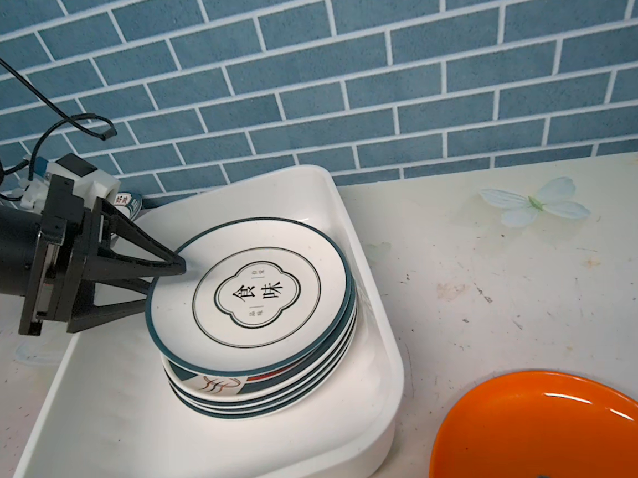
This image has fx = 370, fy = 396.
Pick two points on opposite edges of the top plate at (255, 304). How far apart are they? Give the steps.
True span: about 17.0 cm
Edge pixels: (151, 335), (344, 259)
Span in the image = sqrt((344 - 151)^2 + (335 - 259)^2) = 207 px
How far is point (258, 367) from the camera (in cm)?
28.5
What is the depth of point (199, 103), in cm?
53.6
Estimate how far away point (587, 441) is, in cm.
23.8
